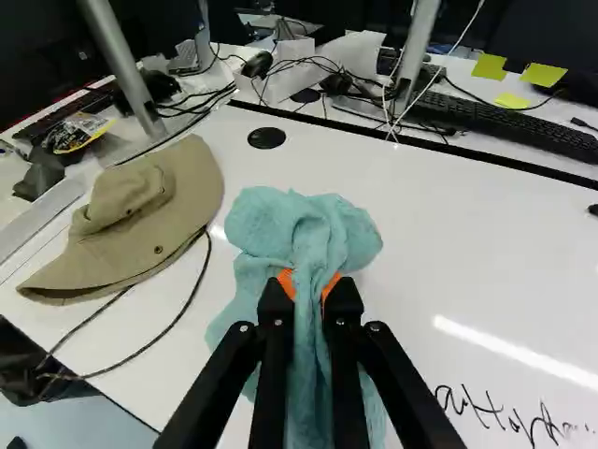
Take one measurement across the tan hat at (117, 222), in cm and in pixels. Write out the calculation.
Real span ≈ 12.9 cm
Endpoints: (91, 197), (164, 267)
Span in pixels = √((164 − 91)² + (267 − 197)²) = 101 px
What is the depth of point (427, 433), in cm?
7.8
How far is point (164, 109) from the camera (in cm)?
63.9
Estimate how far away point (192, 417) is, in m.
0.083
